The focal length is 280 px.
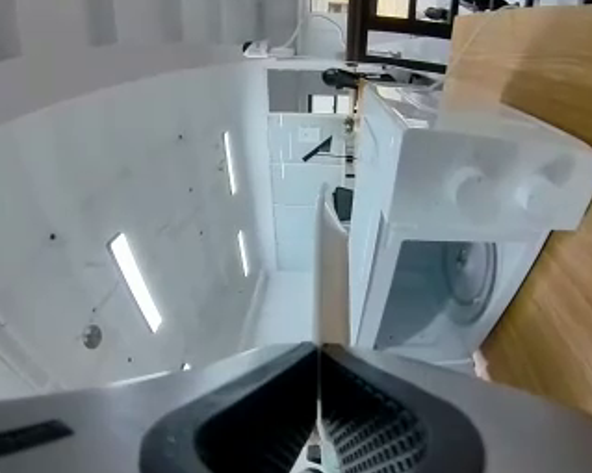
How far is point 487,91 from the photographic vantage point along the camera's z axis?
0.434m

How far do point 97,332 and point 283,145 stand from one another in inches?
177.40

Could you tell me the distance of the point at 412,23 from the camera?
824 mm

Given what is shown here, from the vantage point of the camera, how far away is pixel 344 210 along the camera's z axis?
388.7 cm

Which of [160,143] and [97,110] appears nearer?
[97,110]

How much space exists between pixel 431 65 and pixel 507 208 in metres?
1.054

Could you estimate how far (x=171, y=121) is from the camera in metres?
3.736

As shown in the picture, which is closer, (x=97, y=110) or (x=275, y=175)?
(x=97, y=110)

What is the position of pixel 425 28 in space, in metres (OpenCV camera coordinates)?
(0.483, -0.790, 0.826)

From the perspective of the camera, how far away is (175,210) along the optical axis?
423.5cm

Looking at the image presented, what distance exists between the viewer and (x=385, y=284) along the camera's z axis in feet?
1.166

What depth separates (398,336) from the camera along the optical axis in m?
0.516

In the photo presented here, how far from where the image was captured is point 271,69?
4.771 metres

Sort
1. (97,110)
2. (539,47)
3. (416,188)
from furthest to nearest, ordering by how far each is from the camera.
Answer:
(97,110)
(539,47)
(416,188)

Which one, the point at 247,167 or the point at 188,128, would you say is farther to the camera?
the point at 247,167

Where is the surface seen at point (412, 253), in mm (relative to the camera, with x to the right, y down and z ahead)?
(274, 42, 622)

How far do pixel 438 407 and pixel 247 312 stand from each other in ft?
21.674

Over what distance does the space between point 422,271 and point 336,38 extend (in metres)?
5.750

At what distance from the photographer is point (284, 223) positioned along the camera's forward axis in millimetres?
6395

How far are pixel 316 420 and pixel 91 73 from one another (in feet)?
5.014

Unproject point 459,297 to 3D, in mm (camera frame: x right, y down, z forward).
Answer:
(312, 124, 483)

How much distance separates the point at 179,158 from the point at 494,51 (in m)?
4.396

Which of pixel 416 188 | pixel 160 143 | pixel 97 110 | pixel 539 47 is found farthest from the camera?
pixel 160 143
